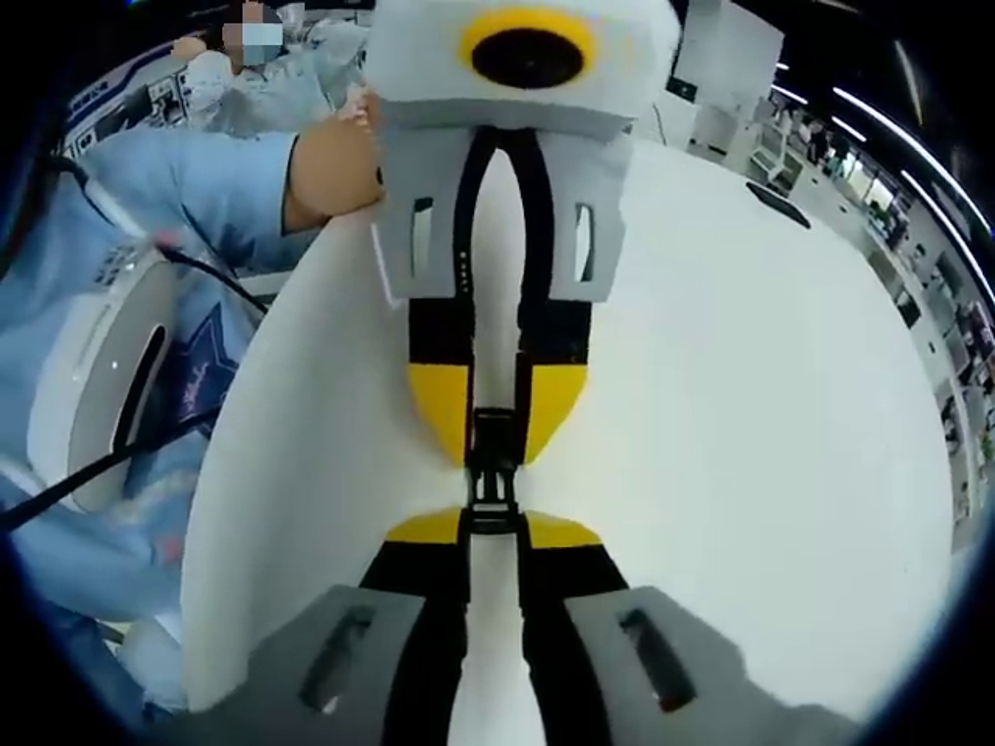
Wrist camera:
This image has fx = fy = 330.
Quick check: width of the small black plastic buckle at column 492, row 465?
1.9 cm wide.
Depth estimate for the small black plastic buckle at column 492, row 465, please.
It's roughly 12.7 cm from the lens.
